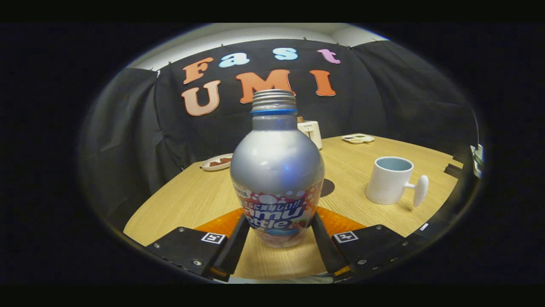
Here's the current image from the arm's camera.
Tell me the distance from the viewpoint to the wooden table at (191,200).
31.6 cm
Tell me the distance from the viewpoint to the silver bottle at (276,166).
8.0 cm
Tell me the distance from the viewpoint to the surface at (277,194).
8.2 cm
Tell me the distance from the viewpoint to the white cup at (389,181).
16.1 cm
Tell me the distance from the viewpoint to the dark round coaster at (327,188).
26.8 cm
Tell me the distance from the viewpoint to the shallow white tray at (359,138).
55.2 cm
